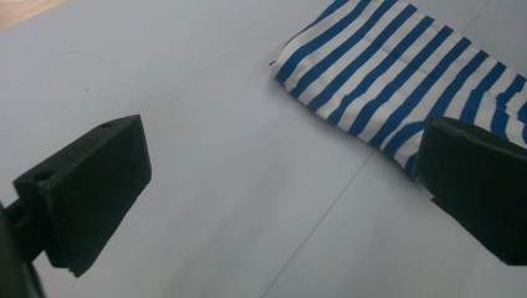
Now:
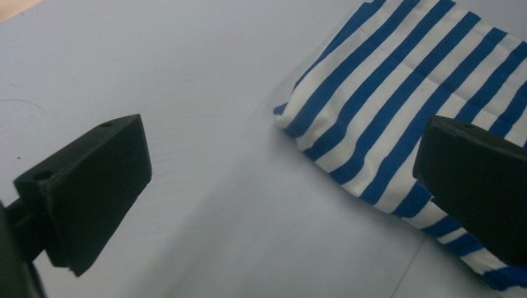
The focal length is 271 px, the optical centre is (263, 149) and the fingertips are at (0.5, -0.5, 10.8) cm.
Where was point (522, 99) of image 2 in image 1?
[445, 64]
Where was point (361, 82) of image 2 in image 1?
[332, 49]
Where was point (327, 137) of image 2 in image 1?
[306, 77]
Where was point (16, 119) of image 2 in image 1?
[83, 65]
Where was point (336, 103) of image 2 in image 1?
[313, 59]
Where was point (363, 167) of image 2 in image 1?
[331, 99]
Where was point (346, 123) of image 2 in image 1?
[320, 72]
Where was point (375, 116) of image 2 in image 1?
[342, 71]
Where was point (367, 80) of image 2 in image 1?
[337, 48]
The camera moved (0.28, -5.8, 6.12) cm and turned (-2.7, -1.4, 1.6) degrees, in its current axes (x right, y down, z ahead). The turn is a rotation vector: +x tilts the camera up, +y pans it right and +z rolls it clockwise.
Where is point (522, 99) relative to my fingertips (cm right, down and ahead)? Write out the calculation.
Match in image 1: (445, 64)
Lens distortion: small
Corrected for the turn = (445, 64) rotated by (2.7, 1.4, -1.6) degrees = (455, 43)
Disparity in x = 455 - 522 = -67 px
Pixels from centre = 455 - 263 = 192 px
Depth = (focal length * move right - pixels from centre * move ahead) / disparity = (271 * 0.28 - 192 * 6.12) / (-67) = (75.88 - 1175.04) / (-67) = -1099.16 / (-67) = 16.4 cm
Right of the camera = (x - centre x) * depth / focal length = (522 - 263) * 16.4 / 271 = 15.7 cm
Down from the camera = (y - centre y) * depth / focal length = (99 - 149) * 16.4 / 271 = -3.0 cm
From the fingertips = (right, down, depth) - fingertips = (15.7, -3.0, 16.4) - (0.5, -0.5, 10.8) = (15.2, -2.5, 5.6) cm
Between the fingers? no
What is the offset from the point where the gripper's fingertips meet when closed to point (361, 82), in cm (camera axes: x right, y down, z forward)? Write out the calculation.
Match in image 1: (332, 49)
Lens distortion: small
Corrected for the turn = (332, 49) rotated by (2.7, 1.4, -1.6) degrees = (337, 31)
Disparity in y = 31 - 82 = -51 px
Pixels from centre = 31 - 149 = -118 px
Depth = (focal length * move down - pixels from centre * move ahead) / disparity = (271 * (-5.8) - (-118) * 6.12) / (-51) = (-1571.8 - (-722.16)) / (-51) = -849.64 / (-51) = 16.7 cm
Right of the camera = (x - centre x) * depth / focal length = (361 - 263) * 16.7 / 271 = 6.0 cm
Down from the camera = (y - centre y) * depth / focal length = (82 - 149) * 16.7 / 271 = -4.1 cm
From the fingertips = (right, down, depth) - fingertips = (6.0, -4.1, 16.7) - (0.5, -0.5, 10.8) = (5.5, -3.6, 5.9) cm
Between the fingers? no
